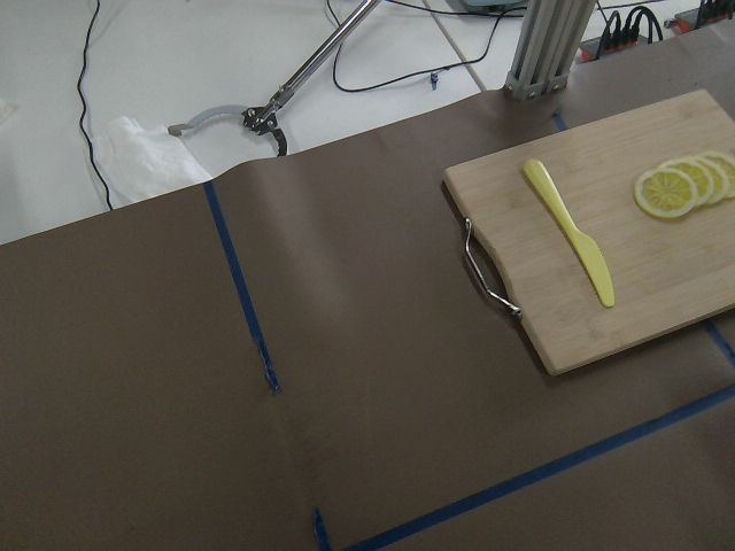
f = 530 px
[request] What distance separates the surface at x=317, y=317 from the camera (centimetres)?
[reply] around 51.3 centimetres
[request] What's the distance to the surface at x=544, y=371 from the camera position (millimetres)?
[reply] around 485 millimetres
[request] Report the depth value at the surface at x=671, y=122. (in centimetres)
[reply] around 59.3 centimetres
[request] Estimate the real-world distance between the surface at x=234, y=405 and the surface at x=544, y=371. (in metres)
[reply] around 0.281 metres
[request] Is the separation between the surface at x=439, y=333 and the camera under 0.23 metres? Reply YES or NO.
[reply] NO
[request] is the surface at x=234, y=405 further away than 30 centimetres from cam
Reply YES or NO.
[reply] YES
